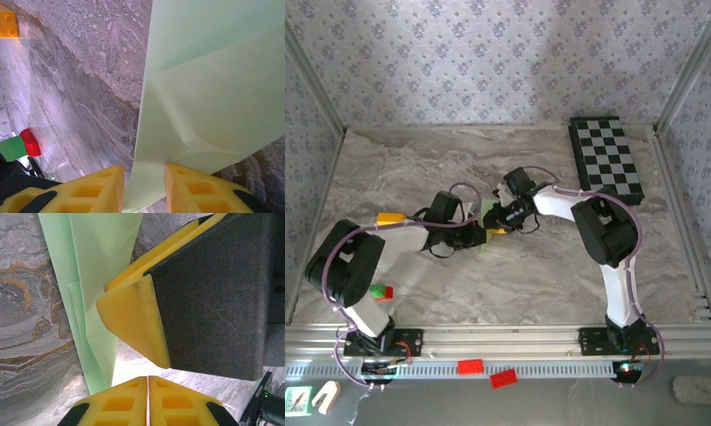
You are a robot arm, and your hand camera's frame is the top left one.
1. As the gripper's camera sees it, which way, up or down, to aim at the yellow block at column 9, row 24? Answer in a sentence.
To point right at the yellow block at column 9, row 24, the image-frame shift for the gripper is up.
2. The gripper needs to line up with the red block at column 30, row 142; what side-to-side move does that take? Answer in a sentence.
The lateral move that lines the hand up with the red block at column 30, row 142 is 21.9 cm to the left.
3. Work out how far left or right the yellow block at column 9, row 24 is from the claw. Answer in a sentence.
Taken left-right from the claw, the yellow block at column 9, row 24 is located 17.2 cm to the left.
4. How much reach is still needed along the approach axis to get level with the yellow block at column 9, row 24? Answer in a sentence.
The fingertips would come level with the yellow block at column 9, row 24 after a forward move of 17.5 cm.
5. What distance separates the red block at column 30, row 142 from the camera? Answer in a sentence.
The distance from the camera to the red block at column 30, row 142 is 33.3 cm.
